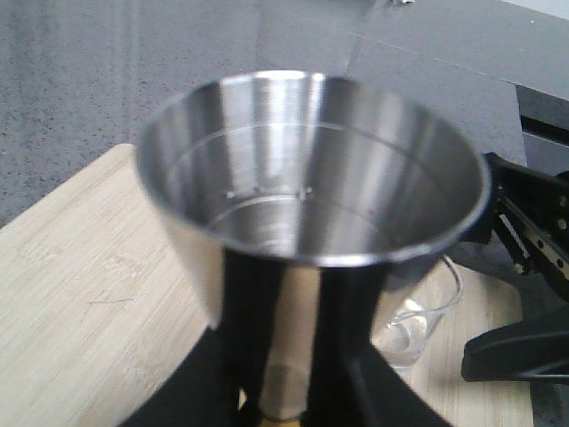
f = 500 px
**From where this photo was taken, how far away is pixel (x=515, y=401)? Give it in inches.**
9.6 inches, roughly.

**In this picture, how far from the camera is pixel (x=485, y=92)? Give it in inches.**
Estimated at 25.4 inches.

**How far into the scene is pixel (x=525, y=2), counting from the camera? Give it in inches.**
Looks like 45.0 inches.

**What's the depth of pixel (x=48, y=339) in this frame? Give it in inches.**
Roughly 8.6 inches.

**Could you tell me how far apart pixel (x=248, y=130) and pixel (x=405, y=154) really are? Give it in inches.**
roughly 1.2 inches

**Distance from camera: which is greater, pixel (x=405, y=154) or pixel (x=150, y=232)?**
Pixel (x=150, y=232), I'd say.

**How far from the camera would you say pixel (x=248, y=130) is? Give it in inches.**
3.9 inches from the camera.

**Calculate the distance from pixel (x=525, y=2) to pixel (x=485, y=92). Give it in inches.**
Looks like 26.1 inches.

